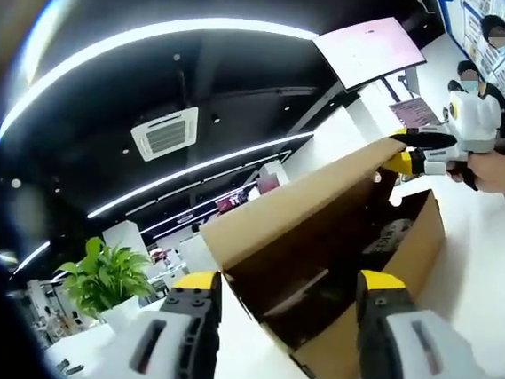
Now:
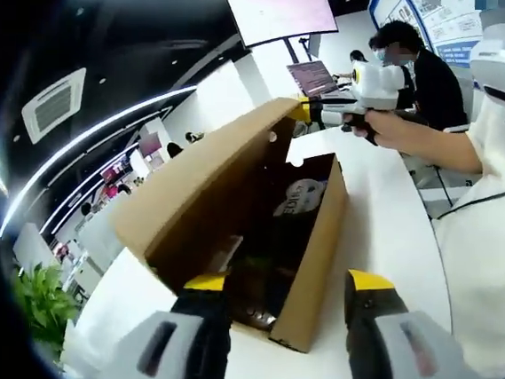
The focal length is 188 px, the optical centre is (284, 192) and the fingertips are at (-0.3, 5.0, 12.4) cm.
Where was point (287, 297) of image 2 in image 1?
[331, 325]
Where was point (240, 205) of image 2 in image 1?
[334, 239]
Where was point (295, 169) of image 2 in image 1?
[393, 209]
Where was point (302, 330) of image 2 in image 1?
[334, 370]
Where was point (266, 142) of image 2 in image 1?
[371, 182]
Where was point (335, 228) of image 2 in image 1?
[422, 268]
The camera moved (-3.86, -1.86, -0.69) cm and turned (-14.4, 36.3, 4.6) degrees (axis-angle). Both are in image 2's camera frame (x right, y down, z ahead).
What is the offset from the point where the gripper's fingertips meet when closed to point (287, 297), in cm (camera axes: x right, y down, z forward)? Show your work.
Match in image 1: (331, 325)
Lens distortion: too large to triangulate
Depth ≈ 12.9 cm
Right of the camera ≈ 0.2 cm
Down from the camera ≈ 8.1 cm
From the fingertips = (right, down, depth) - fingertips = (0.2, 8.1, 12.9) - (-0.3, 5.0, 12.4) = (0.5, 3.1, 0.5) cm
Would closing now pinch that exact spot? no
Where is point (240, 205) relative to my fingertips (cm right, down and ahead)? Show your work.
Match in image 1: (334, 239)
Lens distortion: too large to triangulate
Depth ≈ 31.3 cm
Right of the camera = (x - centre x) * depth / focal length = (240 - 284) * 31.3 / 188 = -7.3 cm
Down from the camera = (y - centre y) * depth / focal length = (205 - 192) * 31.3 / 188 = 2.2 cm
From the fingertips = (right, down, depth) - fingertips = (-7.3, 2.2, 31.3) - (-0.3, 5.0, 12.4) = (-7.0, -2.8, 18.9) cm
Would closing now pinch that exact spot? no
